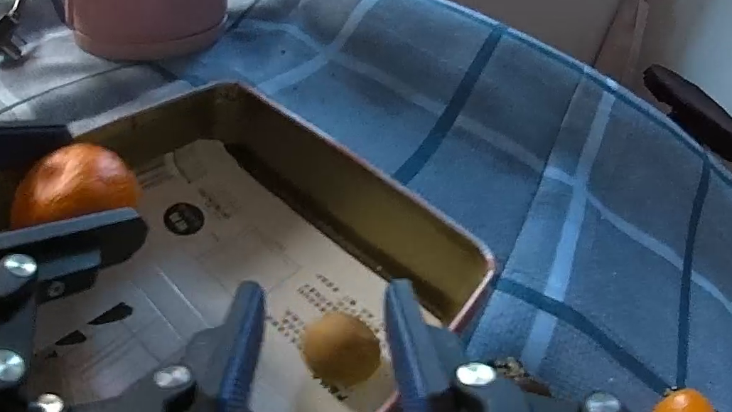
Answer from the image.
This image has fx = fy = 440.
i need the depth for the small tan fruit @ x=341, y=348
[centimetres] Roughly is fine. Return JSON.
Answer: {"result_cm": 13}
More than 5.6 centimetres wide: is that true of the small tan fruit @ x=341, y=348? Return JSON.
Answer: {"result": false}
